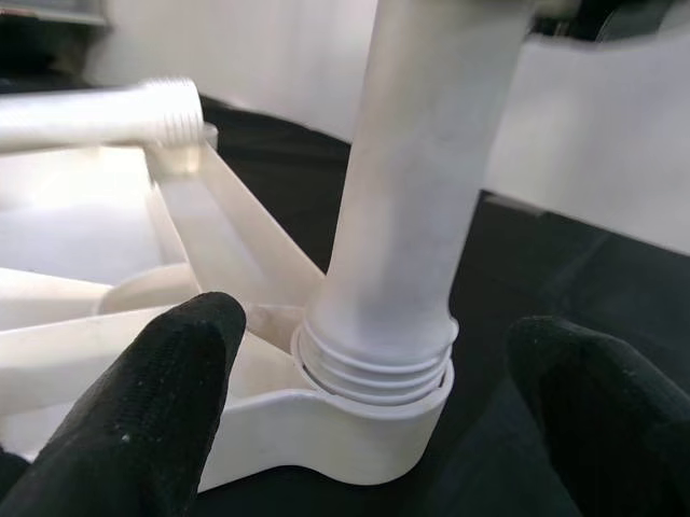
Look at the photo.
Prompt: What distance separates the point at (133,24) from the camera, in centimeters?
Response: 80.4 centimeters

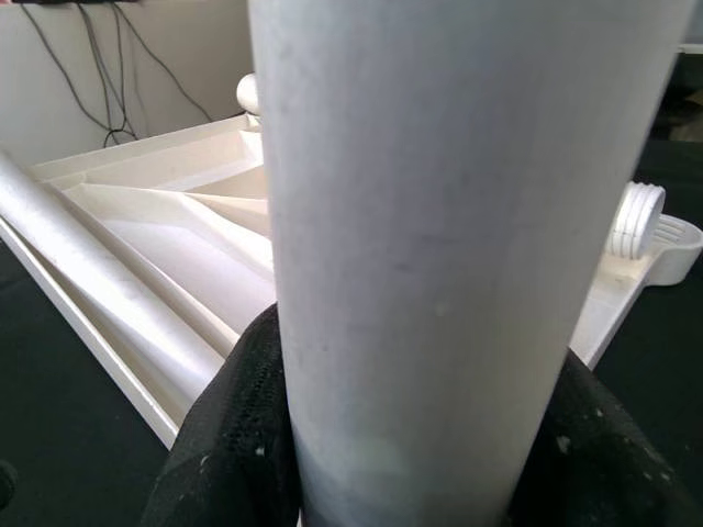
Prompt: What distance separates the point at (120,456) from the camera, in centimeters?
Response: 19.5 centimeters

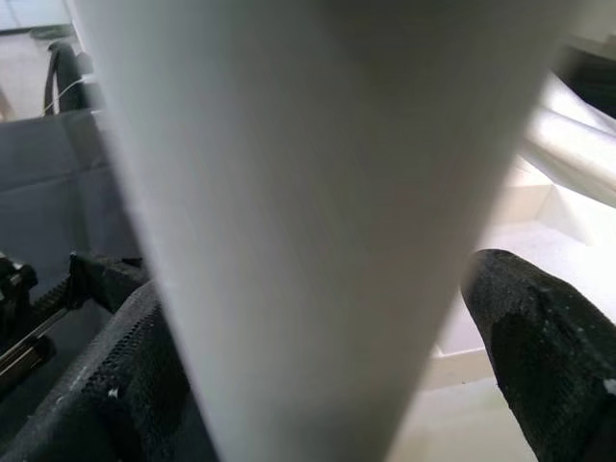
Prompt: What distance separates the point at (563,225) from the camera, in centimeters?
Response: 25.8 centimeters

